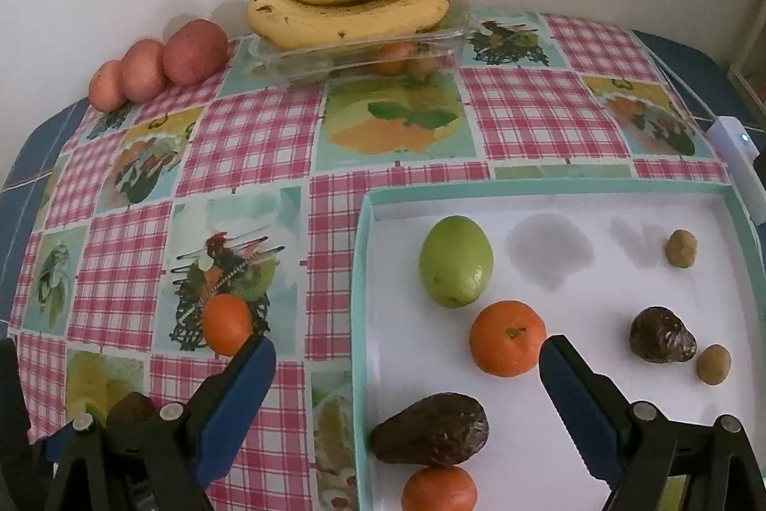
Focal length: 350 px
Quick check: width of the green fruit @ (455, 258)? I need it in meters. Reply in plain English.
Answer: My estimate is 0.038 m.
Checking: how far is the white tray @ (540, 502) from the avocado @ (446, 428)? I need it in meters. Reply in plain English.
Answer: ~0.081 m
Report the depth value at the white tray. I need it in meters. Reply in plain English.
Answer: Looks like 0.140 m.
